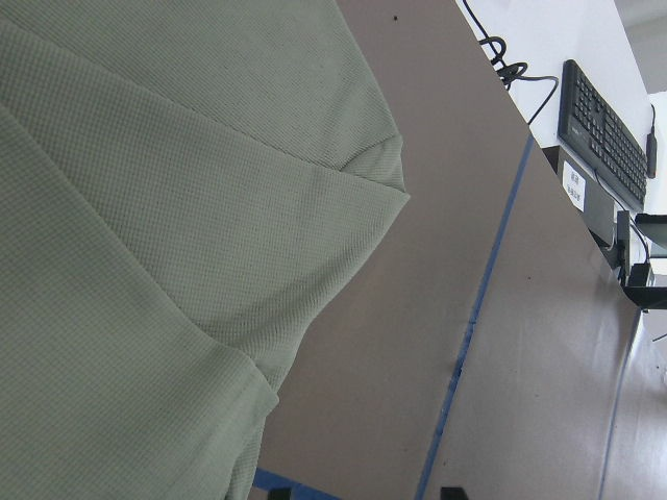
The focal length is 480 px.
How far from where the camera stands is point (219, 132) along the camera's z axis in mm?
254

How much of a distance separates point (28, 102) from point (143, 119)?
4.7 centimetres

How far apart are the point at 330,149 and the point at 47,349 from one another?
19.4 centimetres

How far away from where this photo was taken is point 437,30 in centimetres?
40.0

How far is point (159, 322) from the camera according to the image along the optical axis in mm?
230

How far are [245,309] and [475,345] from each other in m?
0.247

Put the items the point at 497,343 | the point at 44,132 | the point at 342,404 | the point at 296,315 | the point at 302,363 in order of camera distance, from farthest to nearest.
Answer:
the point at 497,343
the point at 342,404
the point at 302,363
the point at 296,315
the point at 44,132

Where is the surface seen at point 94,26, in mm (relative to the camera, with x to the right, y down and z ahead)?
(-106, -100, 214)

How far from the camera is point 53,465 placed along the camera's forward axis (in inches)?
7.74

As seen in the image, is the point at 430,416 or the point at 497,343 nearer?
the point at 430,416

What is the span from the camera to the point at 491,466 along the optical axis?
0.446 meters

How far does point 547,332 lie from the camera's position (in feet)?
1.757

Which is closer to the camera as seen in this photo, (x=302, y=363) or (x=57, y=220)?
(x=57, y=220)

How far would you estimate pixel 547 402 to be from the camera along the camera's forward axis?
532 millimetres

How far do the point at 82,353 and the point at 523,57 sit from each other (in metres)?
0.748

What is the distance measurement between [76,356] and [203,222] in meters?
0.085

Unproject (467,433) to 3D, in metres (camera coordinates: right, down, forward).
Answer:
(0.115, 0.157, 0.420)

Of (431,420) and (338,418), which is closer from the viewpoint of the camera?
(338,418)

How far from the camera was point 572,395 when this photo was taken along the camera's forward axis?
0.581 metres

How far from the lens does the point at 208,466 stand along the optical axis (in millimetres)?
219

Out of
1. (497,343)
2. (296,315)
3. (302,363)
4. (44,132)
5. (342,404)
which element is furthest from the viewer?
(497,343)

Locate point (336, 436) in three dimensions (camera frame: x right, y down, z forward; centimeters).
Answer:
(0.1, 11.9, 31.3)

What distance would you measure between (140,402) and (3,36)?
16.2 centimetres
